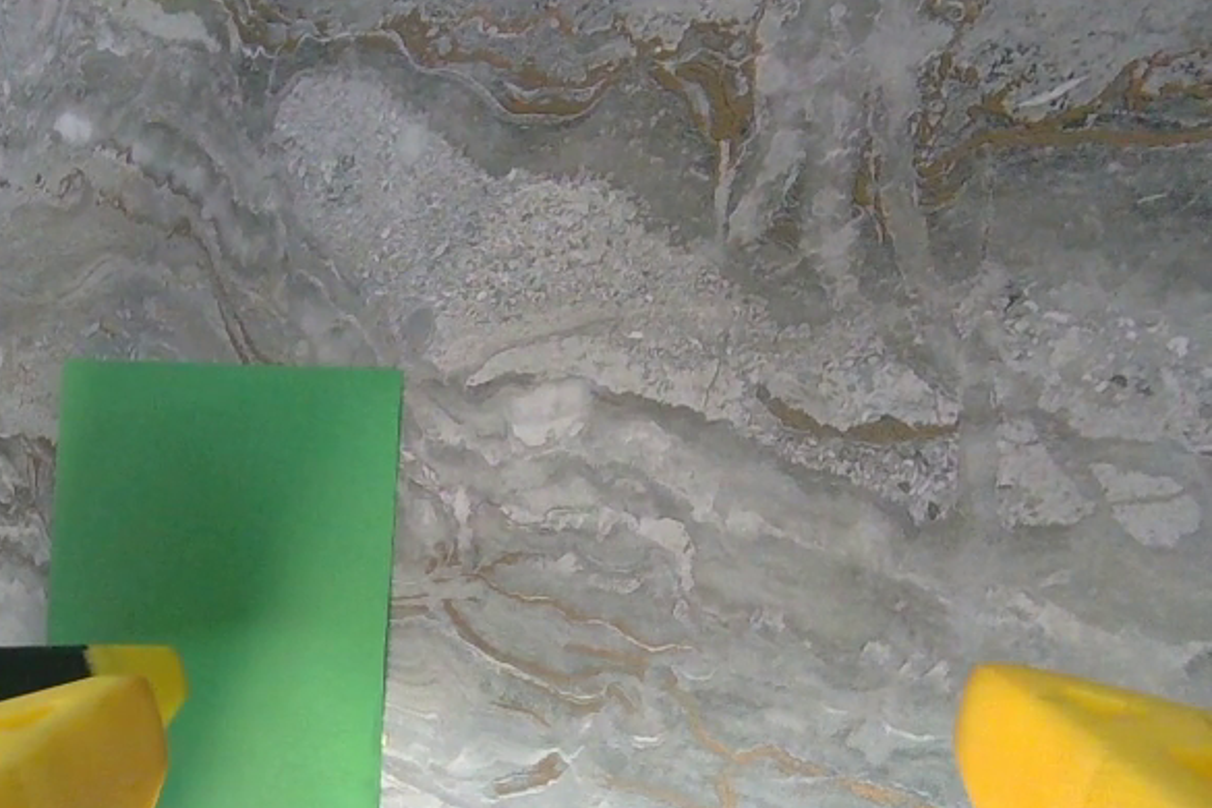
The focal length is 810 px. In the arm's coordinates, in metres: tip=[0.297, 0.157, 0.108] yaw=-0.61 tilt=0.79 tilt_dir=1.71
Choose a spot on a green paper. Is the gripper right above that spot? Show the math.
Green paper: at (224, 527)
Where the gripper would land: (808, 606)
Error right in the image ~ -0.196 m
Error up in the image ~ 0.015 m
Image right, in the arm's axes = (cos(yaw), sin(yaw)) = (cos(-0.61), sin(-0.61)) = (0.820, -0.573)
Image up, in the arm's axes = (-sin(yaw), cos(yaw)) = (0.573, 0.820)
Move = error right * image right + error up * image up = -0.196 * (0.820, -0.573) + 0.015 * (0.573, 0.820) = (-0.152, 0.125) m
Goal = tip + move = (0.297, 0.157) + (-0.152, 0.125) = (0.145, 0.282) m
Distance to move = sqrt((-0.152)**2 + 0.125**2) = 0.197 m
Lined up (within 0.02 m)? 0.197 >= 0.02, so no
